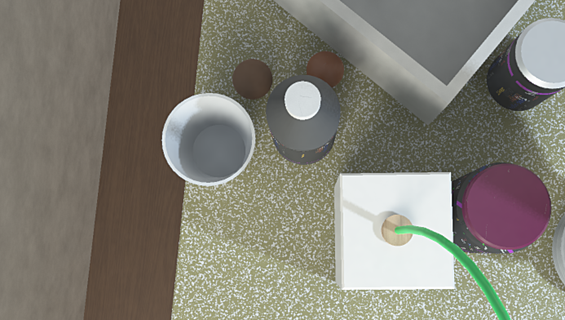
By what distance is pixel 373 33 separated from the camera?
2.314 ft

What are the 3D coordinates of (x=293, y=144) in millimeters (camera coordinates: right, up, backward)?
(10, 14, -682)

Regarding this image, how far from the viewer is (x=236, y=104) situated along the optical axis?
73.2cm

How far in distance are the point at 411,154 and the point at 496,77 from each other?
0.118m

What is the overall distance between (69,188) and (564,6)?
3.418 feet

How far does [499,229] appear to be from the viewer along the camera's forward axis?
2.127 feet

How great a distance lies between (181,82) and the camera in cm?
175.8

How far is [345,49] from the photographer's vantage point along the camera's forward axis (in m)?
0.793

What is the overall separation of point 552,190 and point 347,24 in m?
0.288

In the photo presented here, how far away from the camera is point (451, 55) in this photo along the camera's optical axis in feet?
2.688

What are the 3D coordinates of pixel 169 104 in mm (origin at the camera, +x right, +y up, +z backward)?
(-262, 129, -1753)

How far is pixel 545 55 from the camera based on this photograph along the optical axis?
2.281ft

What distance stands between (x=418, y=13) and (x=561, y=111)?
184 millimetres

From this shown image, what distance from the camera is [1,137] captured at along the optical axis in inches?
46.37

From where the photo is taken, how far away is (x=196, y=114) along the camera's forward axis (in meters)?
0.772

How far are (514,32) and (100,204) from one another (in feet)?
3.775

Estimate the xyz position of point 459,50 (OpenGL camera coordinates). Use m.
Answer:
(0.190, 0.118, -0.820)
